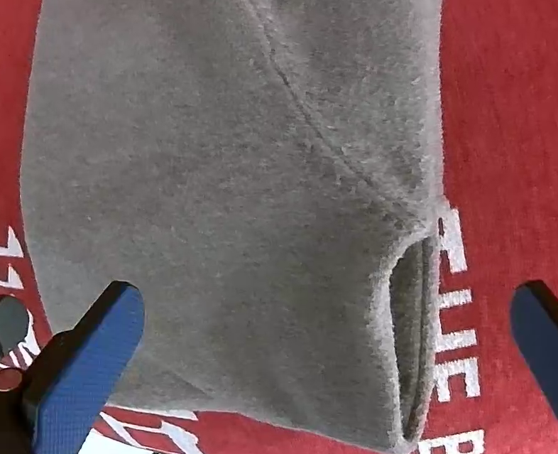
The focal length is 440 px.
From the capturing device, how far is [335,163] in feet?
0.547

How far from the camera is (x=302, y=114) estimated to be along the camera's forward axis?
0.550ft

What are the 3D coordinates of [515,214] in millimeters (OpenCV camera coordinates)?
(117, -3, 194)

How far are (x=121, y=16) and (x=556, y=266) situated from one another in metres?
0.258

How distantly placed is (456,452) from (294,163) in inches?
8.07

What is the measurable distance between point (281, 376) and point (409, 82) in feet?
0.443

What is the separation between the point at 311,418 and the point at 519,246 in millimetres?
130

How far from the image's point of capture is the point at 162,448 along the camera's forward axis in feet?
1.008

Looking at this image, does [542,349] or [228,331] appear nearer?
[542,349]

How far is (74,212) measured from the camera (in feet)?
0.649

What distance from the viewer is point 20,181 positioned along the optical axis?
211 millimetres

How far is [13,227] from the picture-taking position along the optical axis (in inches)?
11.29

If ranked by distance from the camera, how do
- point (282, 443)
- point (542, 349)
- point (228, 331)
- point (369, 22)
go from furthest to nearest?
1. point (282, 443)
2. point (228, 331)
3. point (369, 22)
4. point (542, 349)

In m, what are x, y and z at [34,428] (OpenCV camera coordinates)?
(-0.046, 0.039, 0.066)

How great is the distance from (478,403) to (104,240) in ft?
0.702

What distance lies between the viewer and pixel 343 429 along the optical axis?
0.569ft

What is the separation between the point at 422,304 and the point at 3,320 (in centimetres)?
16.6

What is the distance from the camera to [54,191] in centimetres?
20.1

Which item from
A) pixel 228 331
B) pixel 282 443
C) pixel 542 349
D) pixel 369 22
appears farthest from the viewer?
pixel 282 443

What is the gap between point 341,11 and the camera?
6.37 inches

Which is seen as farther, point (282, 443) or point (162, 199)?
point (282, 443)

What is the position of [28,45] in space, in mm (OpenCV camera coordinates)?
(-202, -132, 282)

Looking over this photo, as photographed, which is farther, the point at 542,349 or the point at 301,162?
the point at 301,162
